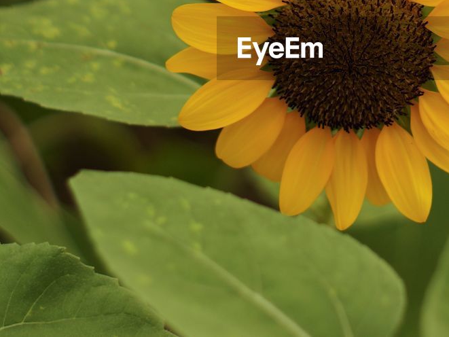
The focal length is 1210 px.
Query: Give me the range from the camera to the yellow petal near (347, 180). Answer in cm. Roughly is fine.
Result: 40 centimeters
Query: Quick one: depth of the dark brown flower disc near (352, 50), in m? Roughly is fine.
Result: 0.41 meters
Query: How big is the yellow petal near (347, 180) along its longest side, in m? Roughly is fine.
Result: 0.03 meters
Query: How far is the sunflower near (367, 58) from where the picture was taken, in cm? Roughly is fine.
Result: 41 centimeters
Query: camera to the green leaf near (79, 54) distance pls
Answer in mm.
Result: 425 millimeters
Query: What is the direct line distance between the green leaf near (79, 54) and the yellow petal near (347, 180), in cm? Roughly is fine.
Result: 11 centimeters
